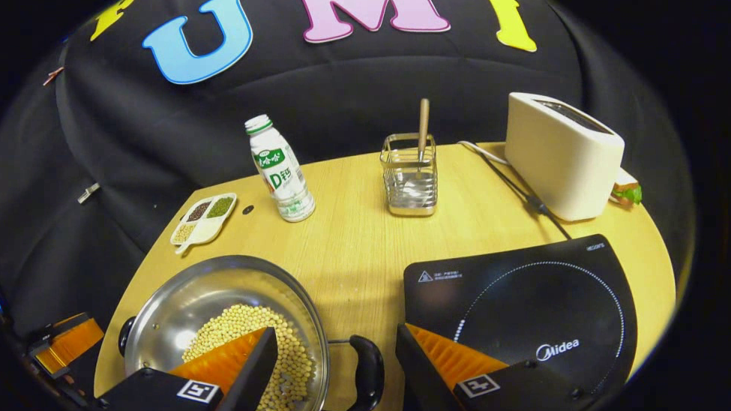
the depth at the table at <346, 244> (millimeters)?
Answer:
348 millimeters.
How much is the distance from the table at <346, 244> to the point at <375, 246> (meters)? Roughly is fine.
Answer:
0.04 meters.
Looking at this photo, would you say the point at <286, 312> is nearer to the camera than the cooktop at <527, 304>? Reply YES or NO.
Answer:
NO.
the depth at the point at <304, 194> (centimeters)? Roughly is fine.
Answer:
40 centimeters.
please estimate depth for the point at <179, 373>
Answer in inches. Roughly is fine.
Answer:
2 inches.
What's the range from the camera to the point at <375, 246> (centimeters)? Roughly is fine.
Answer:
34 centimeters.
